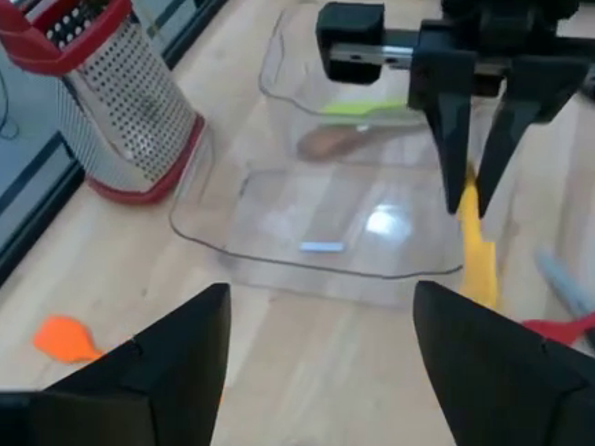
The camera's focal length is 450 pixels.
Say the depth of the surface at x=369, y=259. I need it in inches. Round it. Approximately 18in.
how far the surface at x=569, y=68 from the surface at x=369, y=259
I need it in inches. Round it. Approximately 11in.
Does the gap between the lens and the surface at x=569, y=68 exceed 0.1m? yes
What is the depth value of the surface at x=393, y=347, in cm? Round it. Around 41cm.
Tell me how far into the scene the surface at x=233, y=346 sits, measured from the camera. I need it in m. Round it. I'd say 0.42m.
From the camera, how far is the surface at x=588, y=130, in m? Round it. Looks like 0.50m.
